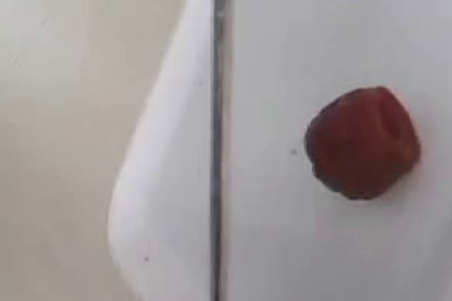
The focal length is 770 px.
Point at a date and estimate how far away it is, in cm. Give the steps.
Position in the image: (363, 142)
Endpoints: (316, 178), (406, 111)
Size in pixels = √((406 - 316)² + (178 - 111)²) = 112 px
Physical size ≈ 2.6 cm
Distance = focal length × physical size / size in pixels = 770 × 2.6 / 112 = 17.9 cm
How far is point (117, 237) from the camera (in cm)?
31.8
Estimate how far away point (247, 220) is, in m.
0.245
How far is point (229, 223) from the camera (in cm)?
25.6
